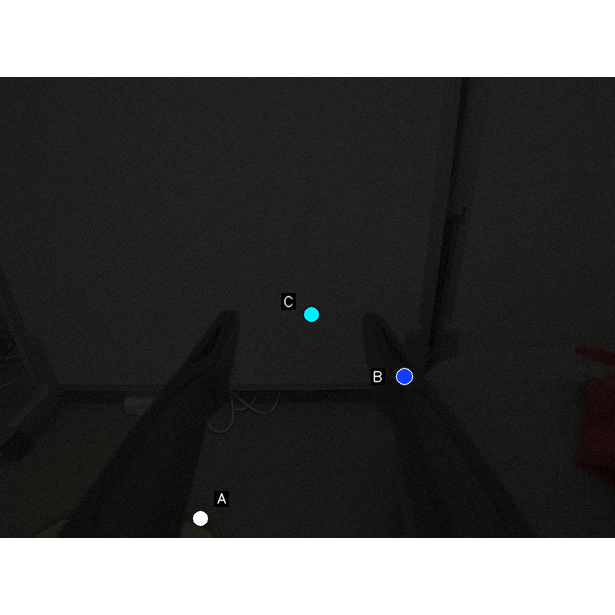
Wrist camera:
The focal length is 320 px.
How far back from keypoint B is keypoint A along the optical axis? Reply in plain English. 341 millimetres.
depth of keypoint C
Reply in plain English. 717 millimetres, roughly.
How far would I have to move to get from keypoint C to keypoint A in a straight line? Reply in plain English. roughly 431 millimetres
